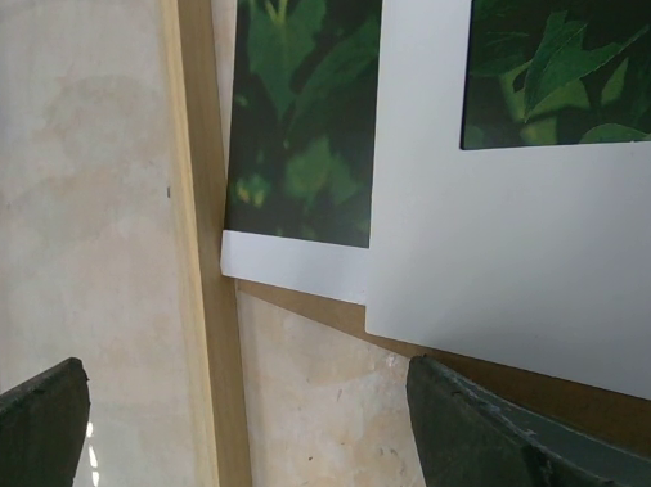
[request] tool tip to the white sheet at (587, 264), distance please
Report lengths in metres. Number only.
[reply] 0.084
